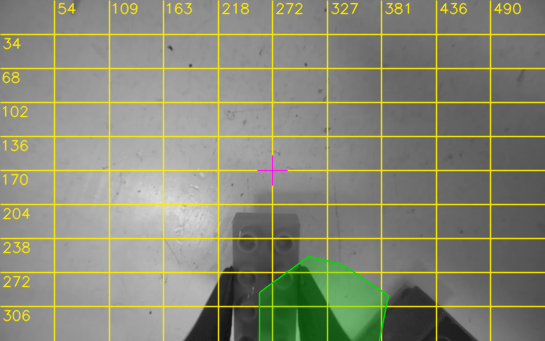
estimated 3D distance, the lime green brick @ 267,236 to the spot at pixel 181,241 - 5.9 cm
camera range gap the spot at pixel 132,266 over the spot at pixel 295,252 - 2.8 cm
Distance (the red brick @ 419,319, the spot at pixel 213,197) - 13.0 cm
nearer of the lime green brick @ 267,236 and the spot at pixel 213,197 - the lime green brick @ 267,236
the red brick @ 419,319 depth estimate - 10.4 cm
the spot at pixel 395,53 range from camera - 10.5 cm
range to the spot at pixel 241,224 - 8.8 cm
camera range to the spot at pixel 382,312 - 12.3 cm
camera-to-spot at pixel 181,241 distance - 11.5 cm
